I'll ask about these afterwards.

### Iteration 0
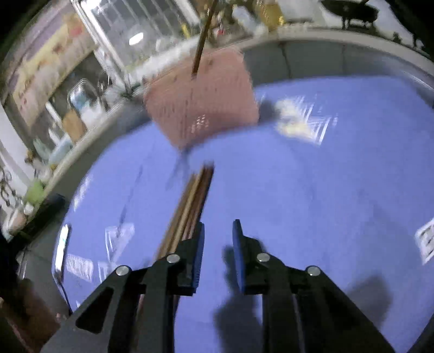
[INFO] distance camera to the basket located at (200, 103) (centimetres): 21.4
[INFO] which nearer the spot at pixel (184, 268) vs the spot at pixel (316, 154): spot at pixel (184, 268)

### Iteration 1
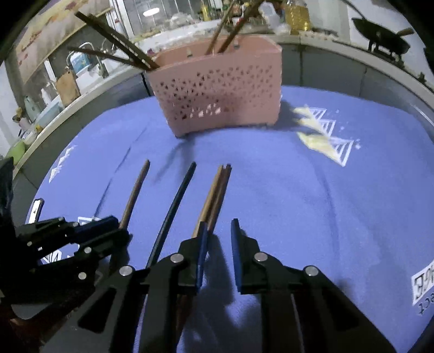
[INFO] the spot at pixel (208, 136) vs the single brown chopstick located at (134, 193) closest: single brown chopstick located at (134, 193)
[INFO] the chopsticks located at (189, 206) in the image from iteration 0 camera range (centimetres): 19.0
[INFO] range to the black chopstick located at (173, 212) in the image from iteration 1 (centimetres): 15.5
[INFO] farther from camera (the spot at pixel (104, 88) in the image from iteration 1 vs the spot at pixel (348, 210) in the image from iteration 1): spot at pixel (104, 88) in the image from iteration 1
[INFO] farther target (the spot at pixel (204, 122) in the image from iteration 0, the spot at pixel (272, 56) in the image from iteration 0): spot at pixel (272, 56) in the image from iteration 0
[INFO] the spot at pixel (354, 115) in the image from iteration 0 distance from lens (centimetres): 17.9
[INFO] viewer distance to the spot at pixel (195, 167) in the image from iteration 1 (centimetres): 18.6
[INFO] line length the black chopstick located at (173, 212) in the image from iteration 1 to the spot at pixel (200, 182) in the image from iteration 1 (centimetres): 4.1
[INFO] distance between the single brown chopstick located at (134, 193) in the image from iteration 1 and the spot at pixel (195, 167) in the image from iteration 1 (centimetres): 7.8
